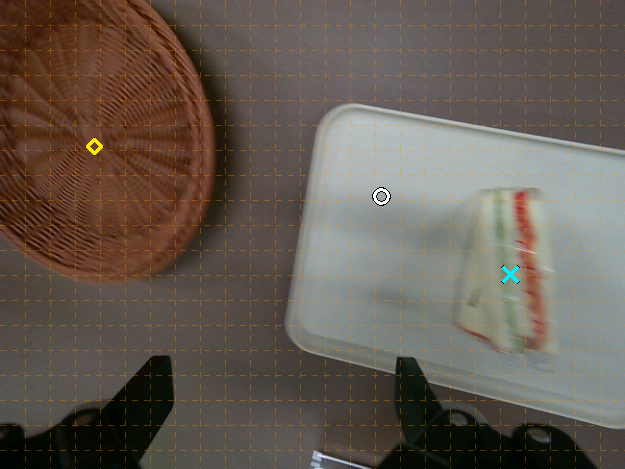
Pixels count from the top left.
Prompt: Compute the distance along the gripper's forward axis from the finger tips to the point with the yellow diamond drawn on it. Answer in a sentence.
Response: The forward distance from the fingertips along the gripper's pointing direction to the point with the yellow diamond drawn on it is 258 mm.

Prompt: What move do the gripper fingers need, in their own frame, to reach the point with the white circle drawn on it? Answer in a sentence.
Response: To bring the fingertips to the point with the white circle drawn on it, the gripper must move 78 mm to the right, 59 mm up and 217 mm forward.

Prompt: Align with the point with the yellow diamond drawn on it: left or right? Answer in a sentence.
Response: To grasp the point with the yellow diamond drawn on it, the jaws have to slide left.

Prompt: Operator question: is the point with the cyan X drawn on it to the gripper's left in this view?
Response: no

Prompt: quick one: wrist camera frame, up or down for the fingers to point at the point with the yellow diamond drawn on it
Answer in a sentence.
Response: Pointing the TCP at the point with the yellow diamond drawn on it means moving it in the image up.

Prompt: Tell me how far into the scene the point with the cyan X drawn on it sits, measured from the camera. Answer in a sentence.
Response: Looking through the camera, the point with the cyan X drawn on it is about 326 mm away.

